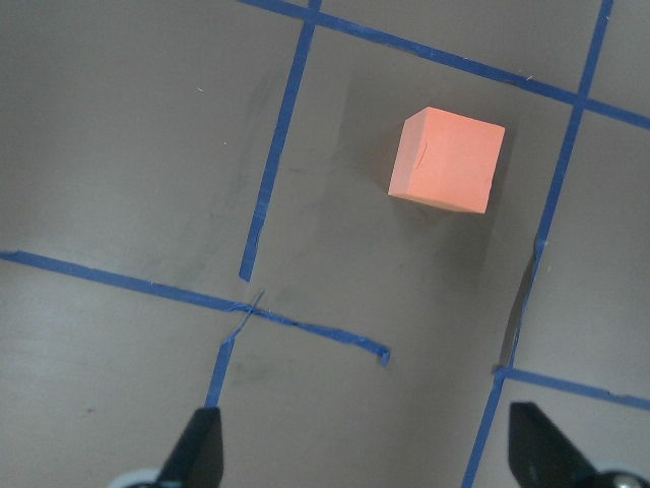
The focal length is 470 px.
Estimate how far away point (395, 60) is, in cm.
37.7
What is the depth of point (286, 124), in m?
0.375
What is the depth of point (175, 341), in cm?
38.5
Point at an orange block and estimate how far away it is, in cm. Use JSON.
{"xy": [448, 153], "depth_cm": 33.0}
